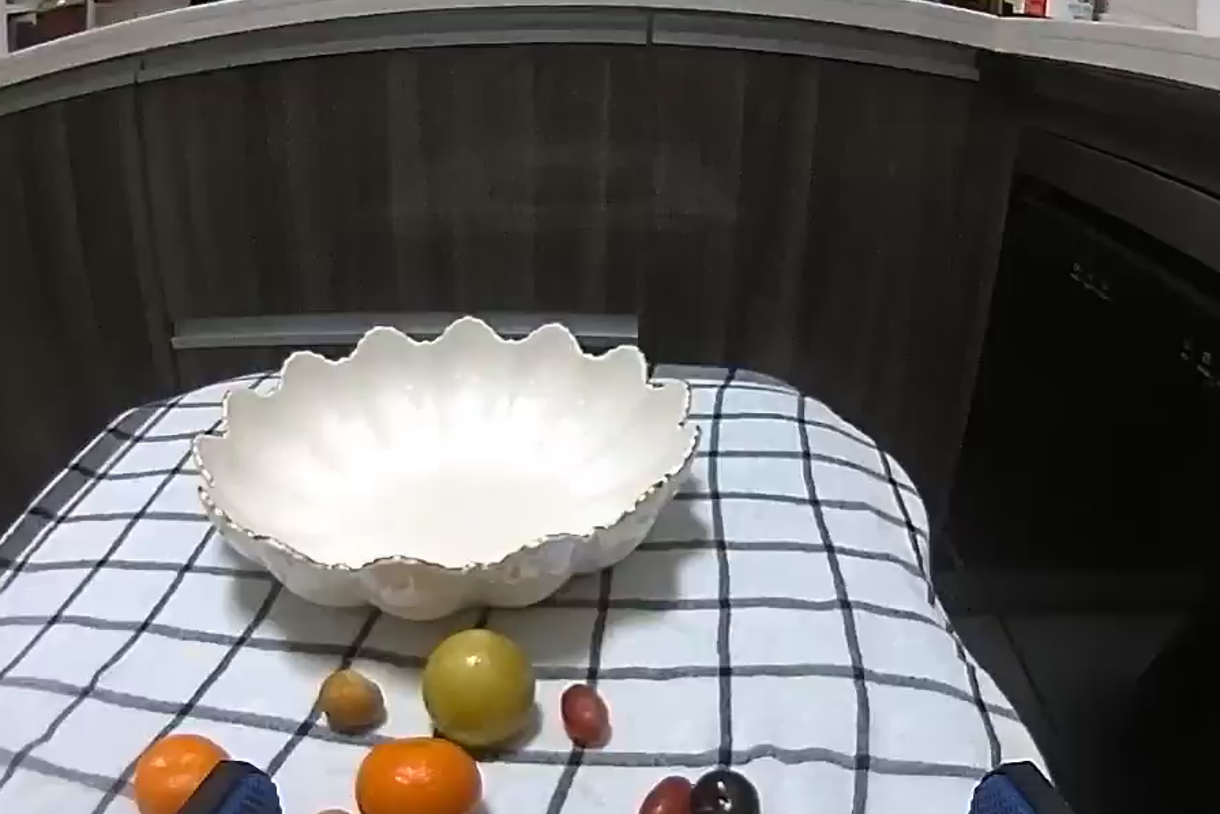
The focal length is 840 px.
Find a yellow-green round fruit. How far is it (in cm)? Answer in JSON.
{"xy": [480, 687], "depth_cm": 32.6}
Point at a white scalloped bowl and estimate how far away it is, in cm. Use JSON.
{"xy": [412, 479], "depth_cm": 52.3}
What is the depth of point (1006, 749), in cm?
33.6
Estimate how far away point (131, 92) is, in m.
0.76
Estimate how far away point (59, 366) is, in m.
0.95
